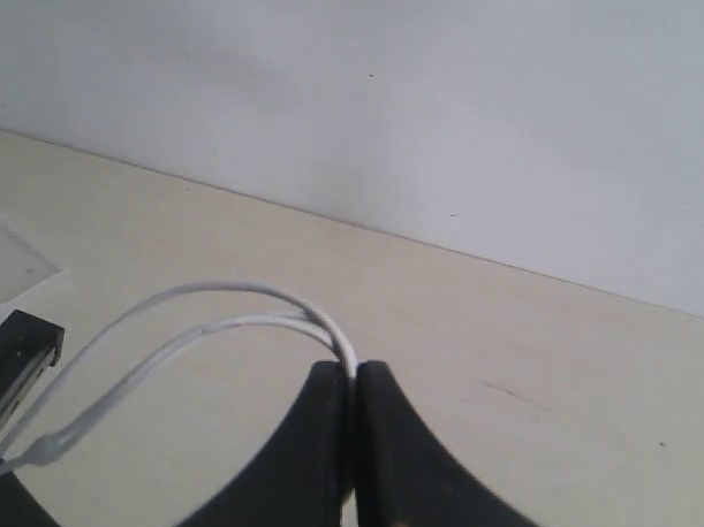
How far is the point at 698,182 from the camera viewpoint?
17.59 inches

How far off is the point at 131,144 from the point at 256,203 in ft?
0.493

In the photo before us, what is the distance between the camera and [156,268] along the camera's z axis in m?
0.537

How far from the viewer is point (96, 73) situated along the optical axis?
0.558 metres

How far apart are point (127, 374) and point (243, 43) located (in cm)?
29.2

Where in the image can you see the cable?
(256, 287)

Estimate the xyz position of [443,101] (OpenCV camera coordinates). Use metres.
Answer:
(0.075, -0.134, 0.467)

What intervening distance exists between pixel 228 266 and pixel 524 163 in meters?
0.288

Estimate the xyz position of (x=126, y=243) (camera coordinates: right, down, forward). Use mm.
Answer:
(-221, -20, 557)

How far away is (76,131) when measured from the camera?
24.78 inches

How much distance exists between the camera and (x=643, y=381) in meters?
0.489

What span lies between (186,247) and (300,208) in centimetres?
12.7

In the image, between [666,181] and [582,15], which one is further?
[666,181]

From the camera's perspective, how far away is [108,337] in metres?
0.478

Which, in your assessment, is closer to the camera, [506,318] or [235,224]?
[506,318]

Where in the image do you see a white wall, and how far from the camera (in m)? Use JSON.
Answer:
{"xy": [441, 106], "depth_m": 0.471}

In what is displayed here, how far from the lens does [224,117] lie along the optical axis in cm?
55.1

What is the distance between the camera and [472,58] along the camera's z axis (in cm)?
43.3

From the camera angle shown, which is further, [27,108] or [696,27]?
[27,108]
